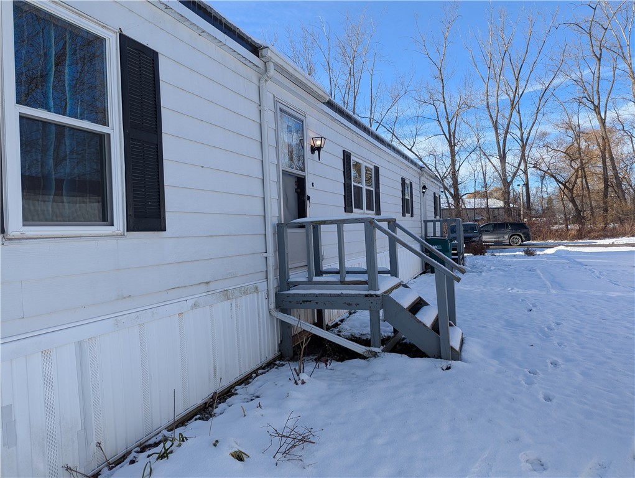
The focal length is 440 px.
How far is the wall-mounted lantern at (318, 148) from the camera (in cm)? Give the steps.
Opposite edges: (324, 137), (318, 160)
Physical size ~ 32.2 cm
Size in the image = sqrt((324 - 318)**2 + (160 - 137)**2) = 24 px
Depth = focal length * physical size / size in the image = 440 * 32.2 / 24 = 590.3 cm
